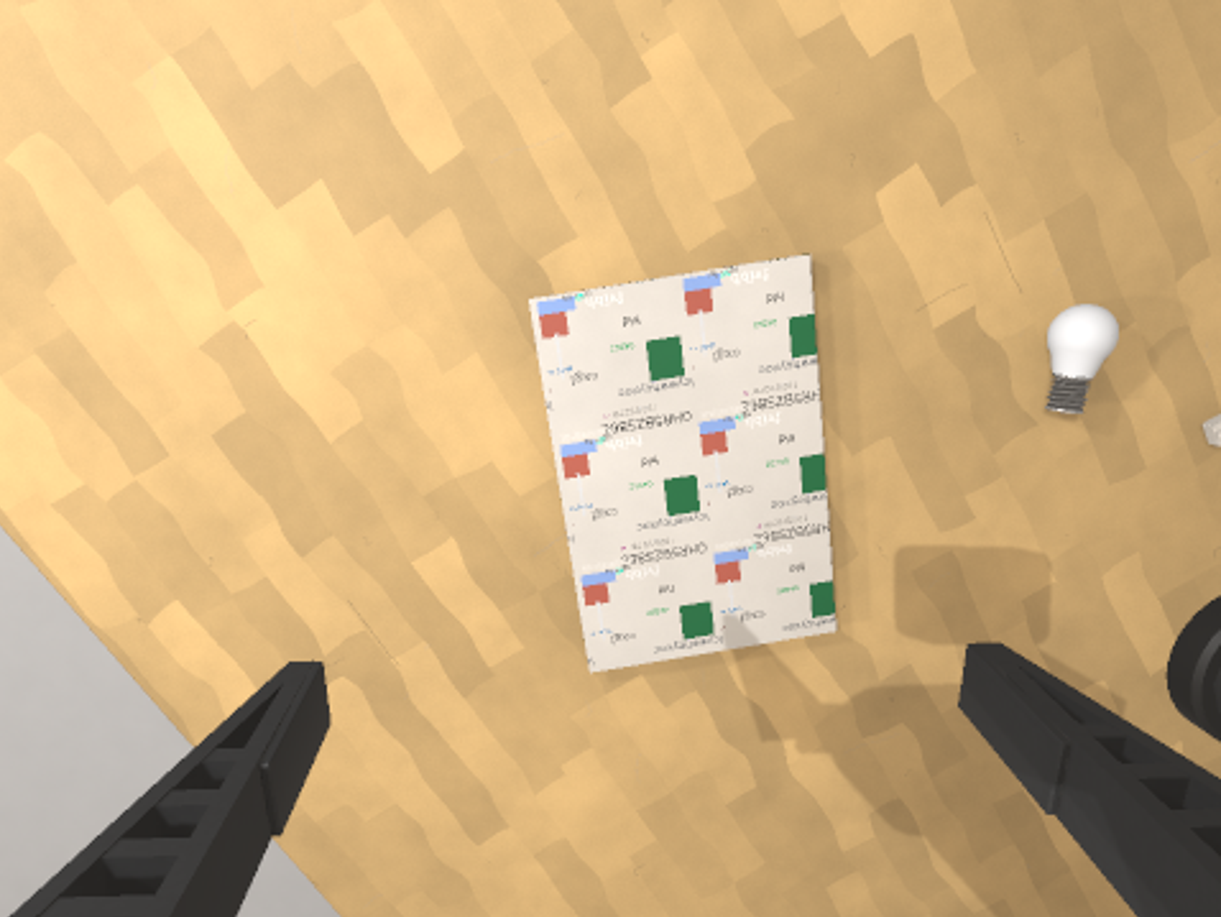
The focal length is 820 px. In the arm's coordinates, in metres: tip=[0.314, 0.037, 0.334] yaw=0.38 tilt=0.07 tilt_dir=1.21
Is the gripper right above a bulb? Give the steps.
Bulb: at (1079, 353)
Where the gripper would land: (555, 385)
Error right in the picture ≈ 0.237 m
Error up in the picture ≈ 0.009 m
Picture right, in the arm's axes = (cos(yaw), sin(yaw)) = (cos(0.38), sin(0.38)) = (0.929, 0.371)
Picture up, in the arm's axes = (-sin(yaw), cos(yaw)) = (-0.371, 0.929)
Move = error right × picture right + error up × picture up = 0.237 × (0.929, 0.371) + 0.009 × (-0.371, 0.929) = (0.217, 0.096) m
Target = tip + move = (0.314, 0.037) + (0.217, 0.096) = (0.531, 0.133) m
Length of the move = √(0.217² + 0.096²) = 0.237 m
Lined up (within 0.02 m)? 0.237 ≥ 0.02, so no
